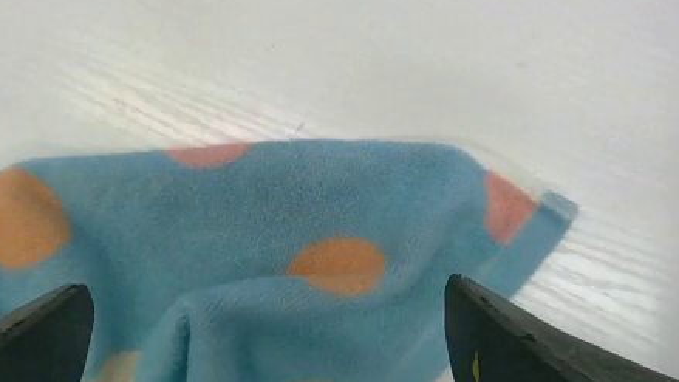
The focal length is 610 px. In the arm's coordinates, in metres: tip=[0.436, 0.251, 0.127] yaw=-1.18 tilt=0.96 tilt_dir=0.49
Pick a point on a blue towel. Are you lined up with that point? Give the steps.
Blue towel: at (265, 280)
Spot straight below the gripper: (305, 284)
Offset right in the image ≈ -0.014 m
Offset up in the image ≈ 0.002 m
Image right, in the arm's axes = (cos(yaw), sin(yaw)) = (cos(-1.18), sin(-1.18)) = (0.381, -0.925)
Image up, in the arm's axes = (-sin(yaw), cos(yaw)) = (0.925, 0.381)
Move = offset right * image right + offset up * image up = -0.014 * (0.381, -0.925) + 0.002 * (0.925, 0.381) = (-0.003, 0.014) m
New position = tip + move = (0.436, 0.251) + (-0.003, 0.014) = (0.433, 0.265) m
Length of the move = sqrt((-0.003)^2 + 0.014^2) = 0.014 m
Lined up (within 0.02 m)? 0.014 < 0.02, so yes
